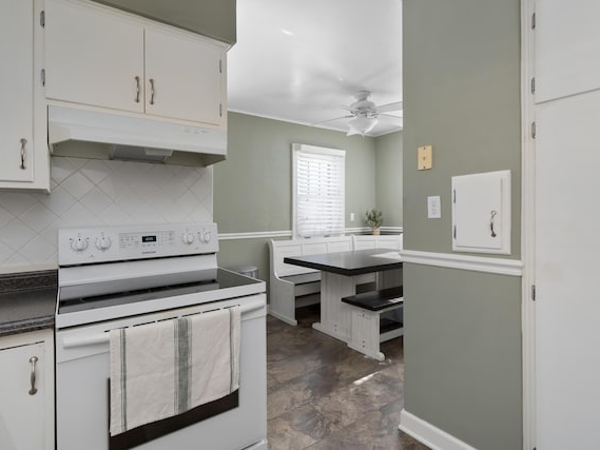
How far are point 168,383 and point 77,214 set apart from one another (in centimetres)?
104

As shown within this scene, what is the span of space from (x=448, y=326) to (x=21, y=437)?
1.88 m

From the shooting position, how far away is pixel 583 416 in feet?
4.42

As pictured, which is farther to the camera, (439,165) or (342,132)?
(342,132)

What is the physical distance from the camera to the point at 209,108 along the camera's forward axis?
195 cm

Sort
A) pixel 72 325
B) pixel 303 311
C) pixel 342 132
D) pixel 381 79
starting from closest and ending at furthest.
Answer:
pixel 72 325 < pixel 381 79 < pixel 303 311 < pixel 342 132

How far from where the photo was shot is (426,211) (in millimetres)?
1908

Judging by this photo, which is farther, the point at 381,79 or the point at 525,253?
the point at 381,79

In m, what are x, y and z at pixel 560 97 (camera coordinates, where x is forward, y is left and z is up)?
(1.37, -1.03, 0.50)

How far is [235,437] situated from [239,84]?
3124mm

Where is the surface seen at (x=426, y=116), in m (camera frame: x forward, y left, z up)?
(1.89, -0.69, 0.60)

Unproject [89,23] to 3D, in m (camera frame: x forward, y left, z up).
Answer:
(1.59, 0.98, 0.94)

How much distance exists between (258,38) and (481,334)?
2.47 metres

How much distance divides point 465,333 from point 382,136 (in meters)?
4.58

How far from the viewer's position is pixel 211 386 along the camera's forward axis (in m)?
1.52

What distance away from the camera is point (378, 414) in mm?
2227

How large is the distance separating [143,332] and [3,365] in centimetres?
45

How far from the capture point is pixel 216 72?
6.47 feet

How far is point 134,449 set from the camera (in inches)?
53.3

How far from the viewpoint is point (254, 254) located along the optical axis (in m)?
4.59

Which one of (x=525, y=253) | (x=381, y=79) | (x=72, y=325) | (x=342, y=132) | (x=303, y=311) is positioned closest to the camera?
(x=72, y=325)

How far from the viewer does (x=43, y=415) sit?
1234mm

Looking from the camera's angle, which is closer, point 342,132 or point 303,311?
point 303,311
